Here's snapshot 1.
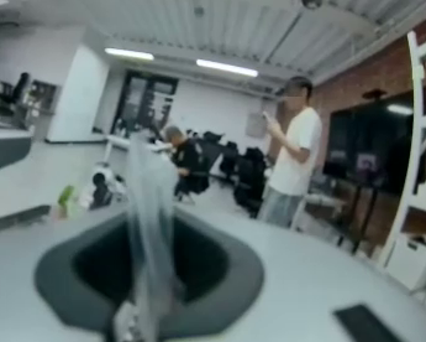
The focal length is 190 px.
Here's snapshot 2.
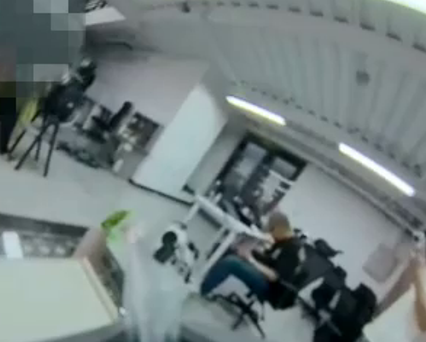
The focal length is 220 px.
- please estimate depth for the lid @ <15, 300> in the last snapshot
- Seen from the camera, the lid @ <15, 300> in the last snapshot lies at a depth of 0.6 feet.
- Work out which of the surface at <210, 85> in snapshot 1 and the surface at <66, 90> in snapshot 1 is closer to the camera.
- Comparing how far the surface at <210, 85> in snapshot 1 and the surface at <66, 90> in snapshot 1 are from the camera, the nearer is the surface at <66, 90> in snapshot 1.
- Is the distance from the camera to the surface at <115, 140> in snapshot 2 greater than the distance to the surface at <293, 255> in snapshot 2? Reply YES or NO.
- YES
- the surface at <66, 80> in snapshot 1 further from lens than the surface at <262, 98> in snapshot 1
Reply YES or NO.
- NO
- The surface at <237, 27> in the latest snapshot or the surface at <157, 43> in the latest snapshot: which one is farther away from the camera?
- In terms of distance to the camera, between the surface at <237, 27> in the latest snapshot and the surface at <157, 43> in the latest snapshot the larger belongs to the surface at <157, 43> in the latest snapshot.
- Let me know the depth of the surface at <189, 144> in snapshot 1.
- Measured from the camera, the surface at <189, 144> in snapshot 1 is 6.8 feet away.
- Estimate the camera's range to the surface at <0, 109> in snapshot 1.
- The estimated depth of the surface at <0, 109> in snapshot 1 from the camera is 7.5 feet.
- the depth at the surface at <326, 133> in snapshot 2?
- The distance between the lens and the surface at <326, 133> in snapshot 2 is 11.8 feet.
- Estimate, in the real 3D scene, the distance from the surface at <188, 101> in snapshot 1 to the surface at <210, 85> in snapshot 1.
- Taking depth into account, the surface at <188, 101> in snapshot 1 and the surface at <210, 85> in snapshot 1 are 2.5 feet apart.
